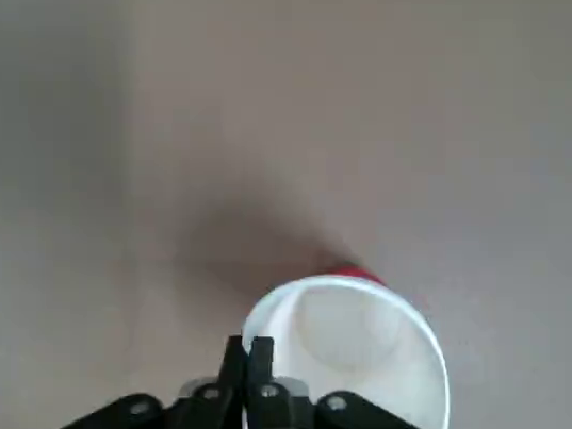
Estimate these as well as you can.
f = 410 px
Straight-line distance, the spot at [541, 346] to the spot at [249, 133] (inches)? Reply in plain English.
~8.0 in
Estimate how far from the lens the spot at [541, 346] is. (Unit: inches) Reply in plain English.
Estimated at 9.3 in.
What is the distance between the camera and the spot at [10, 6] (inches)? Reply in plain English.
Roughly 8.1 in.
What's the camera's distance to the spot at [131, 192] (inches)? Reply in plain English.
It's about 8.5 in away.
